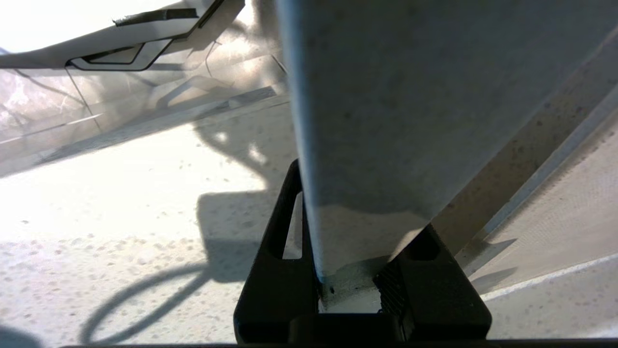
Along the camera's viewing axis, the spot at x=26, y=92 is 70.3 centimetres out.
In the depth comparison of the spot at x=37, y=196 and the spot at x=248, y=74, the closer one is the spot at x=37, y=196.
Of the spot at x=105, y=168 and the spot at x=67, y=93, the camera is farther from the spot at x=67, y=93.
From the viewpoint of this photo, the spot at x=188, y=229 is 14.9 centimetres away.
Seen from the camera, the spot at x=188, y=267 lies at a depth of 15.7 centimetres.
